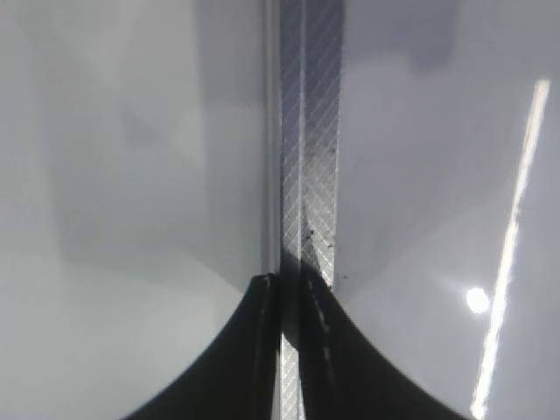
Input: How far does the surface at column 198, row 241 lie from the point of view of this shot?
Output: around 5 inches
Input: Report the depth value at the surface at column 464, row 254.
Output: around 5 inches
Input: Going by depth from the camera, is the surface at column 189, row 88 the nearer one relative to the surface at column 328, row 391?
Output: no
